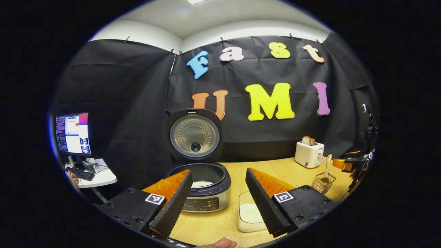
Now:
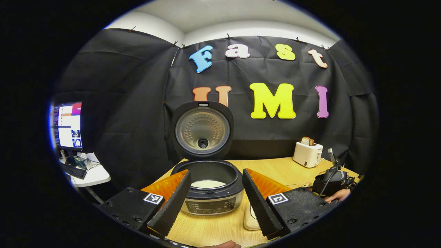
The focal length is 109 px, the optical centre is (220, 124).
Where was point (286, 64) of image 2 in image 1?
[281, 62]
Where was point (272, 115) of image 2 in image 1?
[270, 116]
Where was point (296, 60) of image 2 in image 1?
[291, 58]
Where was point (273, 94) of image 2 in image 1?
[270, 95]
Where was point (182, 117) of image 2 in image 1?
[174, 124]
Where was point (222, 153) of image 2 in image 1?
[215, 156]
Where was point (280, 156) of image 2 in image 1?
[281, 157]
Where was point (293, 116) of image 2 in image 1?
[292, 116]
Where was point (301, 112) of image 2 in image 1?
[301, 111]
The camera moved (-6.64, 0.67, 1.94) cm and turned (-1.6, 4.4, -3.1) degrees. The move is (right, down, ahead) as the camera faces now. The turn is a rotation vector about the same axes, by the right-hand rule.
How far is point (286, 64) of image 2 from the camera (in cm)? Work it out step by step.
Match in image 1: (281, 62)
Lens distortion: too large to triangulate
Estimated depth ≈ 59.5 cm
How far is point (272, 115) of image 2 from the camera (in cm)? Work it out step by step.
Match in image 1: (270, 116)
Lens distortion: too large to triangulate
Estimated depth ≈ 66.5 cm
